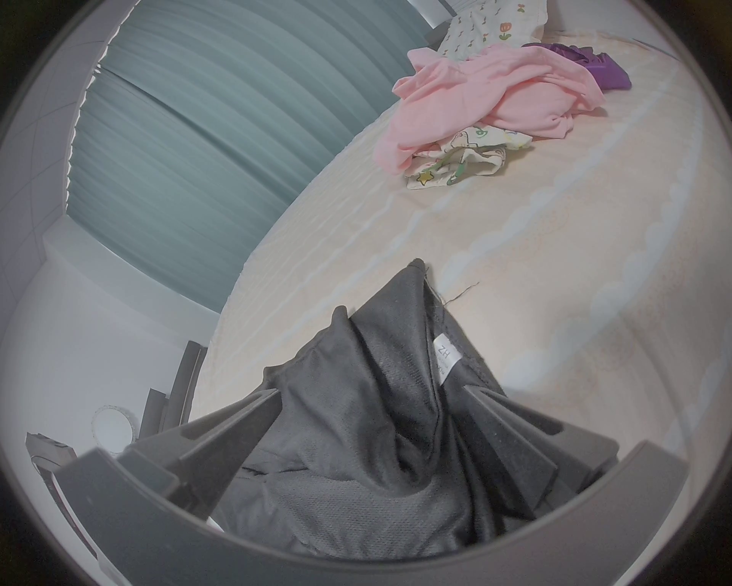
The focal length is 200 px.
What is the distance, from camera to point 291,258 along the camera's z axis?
427 millimetres

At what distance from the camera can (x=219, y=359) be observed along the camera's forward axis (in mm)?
526

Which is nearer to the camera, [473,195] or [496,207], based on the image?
[496,207]

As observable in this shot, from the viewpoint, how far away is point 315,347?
183 mm

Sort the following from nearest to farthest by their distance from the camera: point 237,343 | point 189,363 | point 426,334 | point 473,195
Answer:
point 426,334 < point 473,195 < point 237,343 < point 189,363

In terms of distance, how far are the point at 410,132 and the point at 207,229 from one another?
6.313 ft

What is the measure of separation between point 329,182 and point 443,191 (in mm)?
523

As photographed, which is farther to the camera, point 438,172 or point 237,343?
point 237,343

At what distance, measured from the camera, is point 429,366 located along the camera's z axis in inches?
4.05

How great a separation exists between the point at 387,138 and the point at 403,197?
71 mm

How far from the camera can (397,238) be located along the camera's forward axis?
196mm

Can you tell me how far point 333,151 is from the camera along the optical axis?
3.827 ft

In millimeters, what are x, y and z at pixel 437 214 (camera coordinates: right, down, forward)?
(67, -72, 170)

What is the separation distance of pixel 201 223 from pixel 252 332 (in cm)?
166.0

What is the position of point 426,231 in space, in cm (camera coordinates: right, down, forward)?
(5.5, -5.6, 17.0)

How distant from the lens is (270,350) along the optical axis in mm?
276

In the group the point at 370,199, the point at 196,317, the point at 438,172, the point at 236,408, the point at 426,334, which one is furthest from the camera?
the point at 196,317

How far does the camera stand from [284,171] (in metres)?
1.21

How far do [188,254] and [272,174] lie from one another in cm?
119.8

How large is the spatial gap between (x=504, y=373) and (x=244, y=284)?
3.230 feet

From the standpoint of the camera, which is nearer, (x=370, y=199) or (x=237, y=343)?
(x=370, y=199)

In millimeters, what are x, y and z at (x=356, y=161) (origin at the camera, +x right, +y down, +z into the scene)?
(-26, -381, 509)

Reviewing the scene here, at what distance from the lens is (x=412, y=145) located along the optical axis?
0.17m
